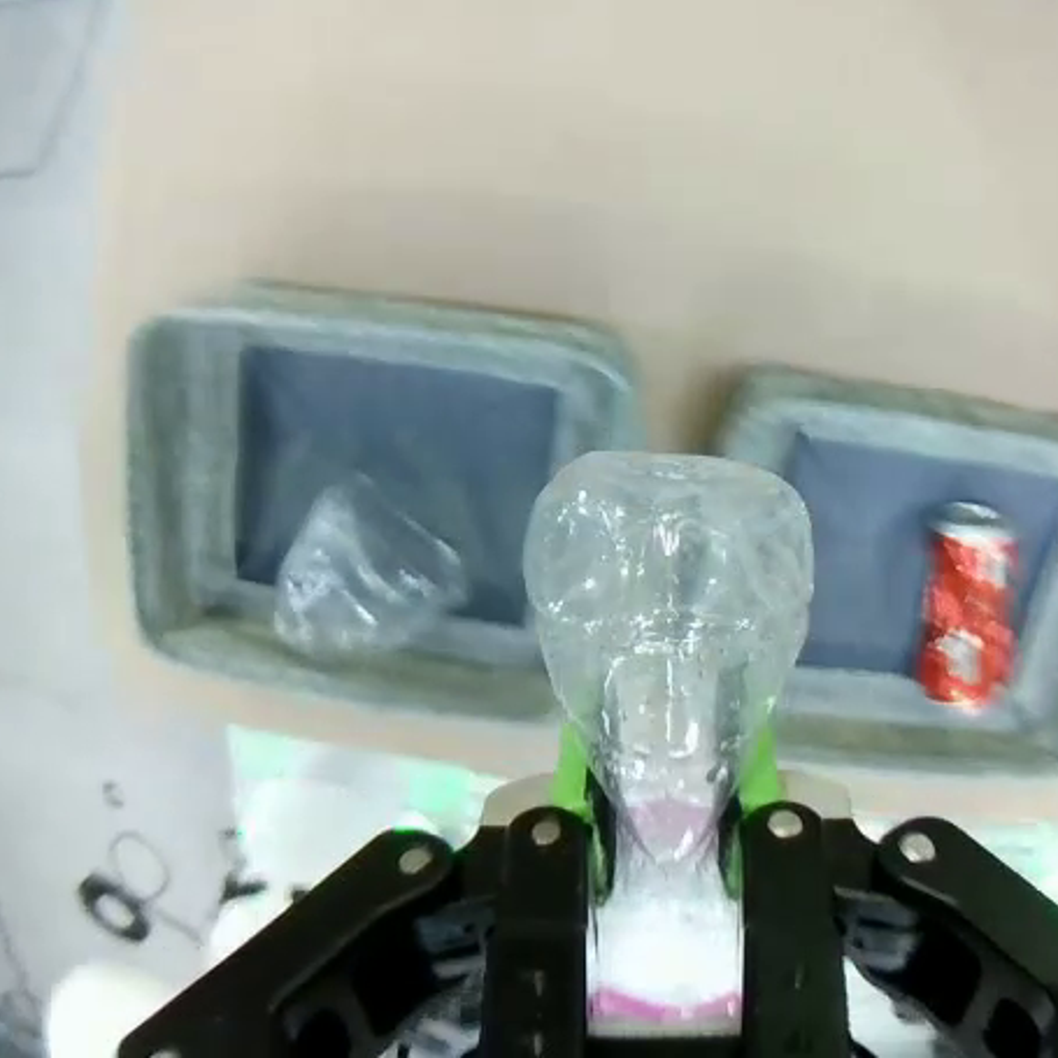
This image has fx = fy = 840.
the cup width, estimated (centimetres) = 9
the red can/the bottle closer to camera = bottle
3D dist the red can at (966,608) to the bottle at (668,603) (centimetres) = 43
